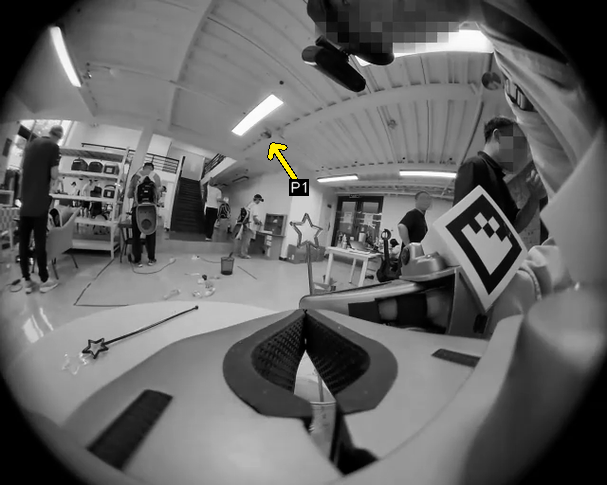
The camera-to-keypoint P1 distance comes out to three hundred sixteen centimetres.
